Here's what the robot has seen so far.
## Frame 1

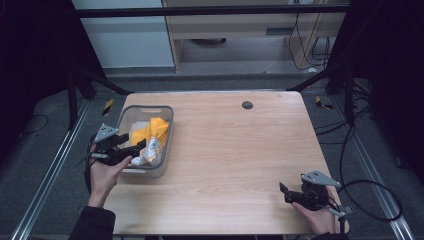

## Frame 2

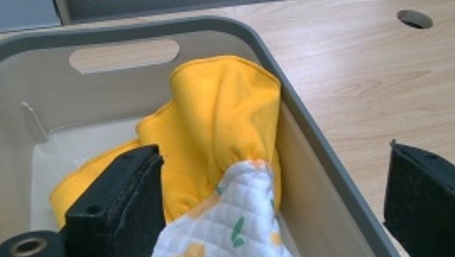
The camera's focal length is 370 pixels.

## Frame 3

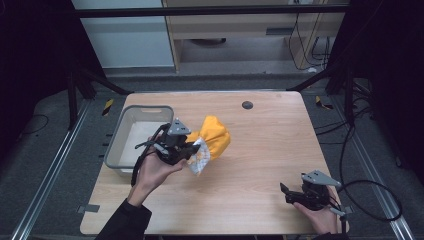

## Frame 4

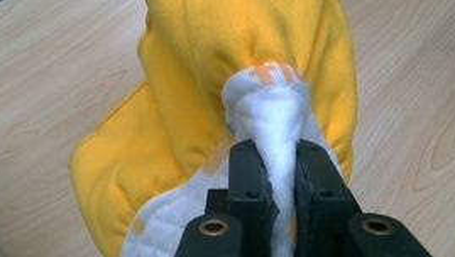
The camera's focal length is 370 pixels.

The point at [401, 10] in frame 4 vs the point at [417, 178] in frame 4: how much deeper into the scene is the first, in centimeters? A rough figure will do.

11 cm

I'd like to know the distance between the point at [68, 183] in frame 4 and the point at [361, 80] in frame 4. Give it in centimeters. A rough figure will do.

28 cm

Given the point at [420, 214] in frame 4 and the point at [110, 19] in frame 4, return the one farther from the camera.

the point at [110, 19] in frame 4

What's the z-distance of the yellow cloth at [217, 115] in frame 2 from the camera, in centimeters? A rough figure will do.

20 cm

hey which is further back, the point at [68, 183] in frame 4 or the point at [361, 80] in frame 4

the point at [361, 80] in frame 4

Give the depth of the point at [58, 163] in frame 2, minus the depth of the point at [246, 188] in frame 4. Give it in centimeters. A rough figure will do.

21 cm

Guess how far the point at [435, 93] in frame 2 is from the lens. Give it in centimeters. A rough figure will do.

39 cm

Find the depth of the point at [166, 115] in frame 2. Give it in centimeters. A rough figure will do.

25 cm

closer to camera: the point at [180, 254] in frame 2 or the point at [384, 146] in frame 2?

the point at [180, 254] in frame 2

